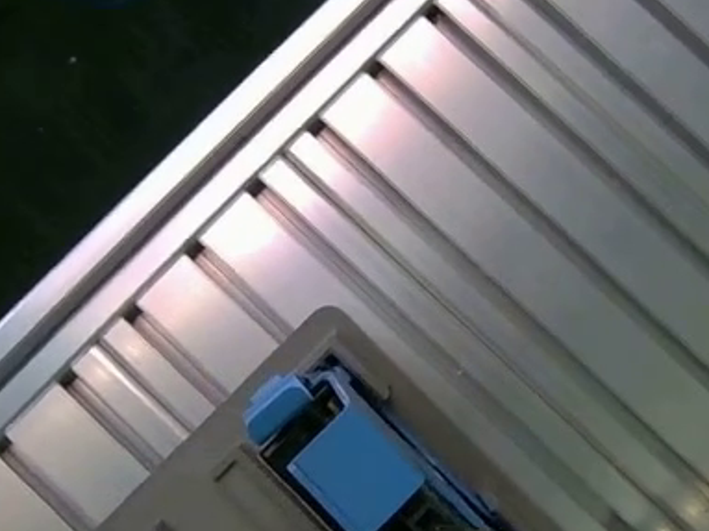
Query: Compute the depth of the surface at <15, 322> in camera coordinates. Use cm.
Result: 33.9
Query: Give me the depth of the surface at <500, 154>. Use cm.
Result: 34.1
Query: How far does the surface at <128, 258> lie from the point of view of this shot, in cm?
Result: 34.4
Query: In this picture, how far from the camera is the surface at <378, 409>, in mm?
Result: 314
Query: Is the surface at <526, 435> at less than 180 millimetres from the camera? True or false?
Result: false
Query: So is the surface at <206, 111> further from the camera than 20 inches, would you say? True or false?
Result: true
